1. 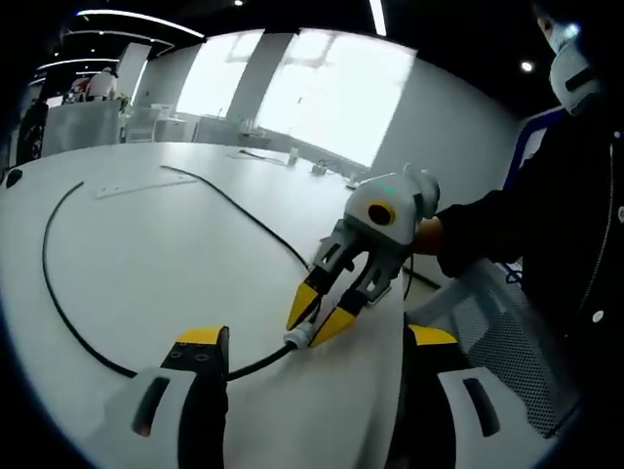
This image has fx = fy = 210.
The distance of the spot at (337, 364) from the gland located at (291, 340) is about 0.07 m.
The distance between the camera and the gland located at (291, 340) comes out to 0.16 m.
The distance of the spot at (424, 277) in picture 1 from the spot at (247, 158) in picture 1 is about 2.46 m.
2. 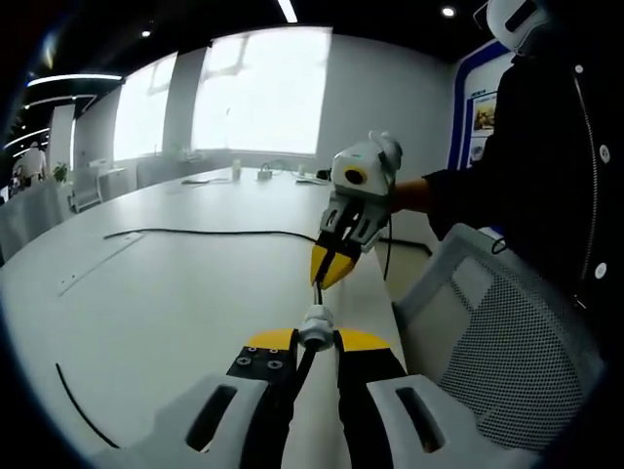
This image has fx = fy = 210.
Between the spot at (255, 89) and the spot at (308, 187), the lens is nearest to the spot at (308, 187).
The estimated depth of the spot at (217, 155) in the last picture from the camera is 2.38 m.
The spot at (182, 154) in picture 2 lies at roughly 2.26 m from the camera.
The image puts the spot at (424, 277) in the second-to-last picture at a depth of 2.40 m.
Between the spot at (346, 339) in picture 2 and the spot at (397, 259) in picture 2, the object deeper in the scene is the spot at (397, 259) in picture 2.
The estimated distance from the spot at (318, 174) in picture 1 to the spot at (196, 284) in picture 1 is 1.28 m.
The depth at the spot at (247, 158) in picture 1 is 1.06 m.
